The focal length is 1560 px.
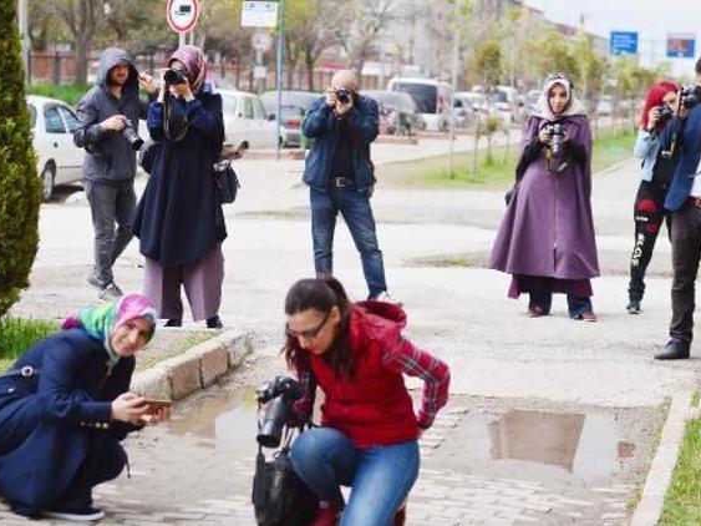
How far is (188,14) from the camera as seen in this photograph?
21458 millimetres

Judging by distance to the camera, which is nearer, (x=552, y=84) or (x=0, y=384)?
(x=0, y=384)

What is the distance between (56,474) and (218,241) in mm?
4411

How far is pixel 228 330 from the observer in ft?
31.9

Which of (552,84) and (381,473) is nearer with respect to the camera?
(381,473)

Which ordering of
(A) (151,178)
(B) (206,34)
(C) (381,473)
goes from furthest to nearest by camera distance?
(B) (206,34) → (A) (151,178) → (C) (381,473)

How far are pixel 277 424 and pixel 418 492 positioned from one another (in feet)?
5.76

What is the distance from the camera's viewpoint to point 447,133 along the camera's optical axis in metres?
58.7

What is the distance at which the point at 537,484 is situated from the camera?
6.83 metres

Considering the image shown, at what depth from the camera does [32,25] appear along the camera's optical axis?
61650mm

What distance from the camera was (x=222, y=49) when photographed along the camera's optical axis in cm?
7057

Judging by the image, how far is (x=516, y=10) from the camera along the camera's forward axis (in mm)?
43585

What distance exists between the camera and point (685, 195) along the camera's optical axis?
922 centimetres

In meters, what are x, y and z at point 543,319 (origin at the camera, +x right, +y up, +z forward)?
(1.43, -0.42, 11.54)

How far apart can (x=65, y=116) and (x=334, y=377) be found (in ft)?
62.9

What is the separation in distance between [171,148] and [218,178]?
361 millimetres

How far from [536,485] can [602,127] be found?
71.0m

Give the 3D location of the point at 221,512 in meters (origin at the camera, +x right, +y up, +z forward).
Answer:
(-0.51, -0.99, 6.20)

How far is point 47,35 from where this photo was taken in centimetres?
6996

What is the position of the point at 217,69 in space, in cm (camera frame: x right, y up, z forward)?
(-653, 949, 7658)

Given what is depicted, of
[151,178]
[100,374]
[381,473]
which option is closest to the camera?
[381,473]

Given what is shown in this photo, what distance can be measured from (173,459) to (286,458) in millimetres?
2204

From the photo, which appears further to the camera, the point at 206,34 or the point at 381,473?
the point at 206,34
